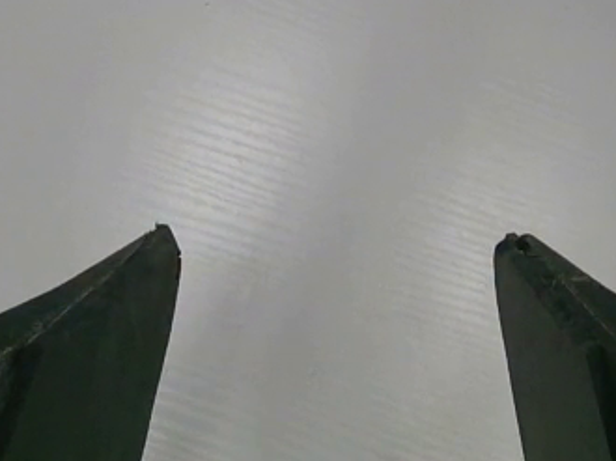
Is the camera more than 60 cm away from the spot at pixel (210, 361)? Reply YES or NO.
NO
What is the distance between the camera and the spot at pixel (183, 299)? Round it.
29 cm
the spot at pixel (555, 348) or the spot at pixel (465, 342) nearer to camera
the spot at pixel (555, 348)
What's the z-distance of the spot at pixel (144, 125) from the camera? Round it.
30 cm
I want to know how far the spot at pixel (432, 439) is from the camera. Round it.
28 cm
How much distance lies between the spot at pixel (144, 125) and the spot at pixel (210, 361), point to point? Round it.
10 cm
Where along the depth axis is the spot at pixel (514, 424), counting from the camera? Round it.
29 cm
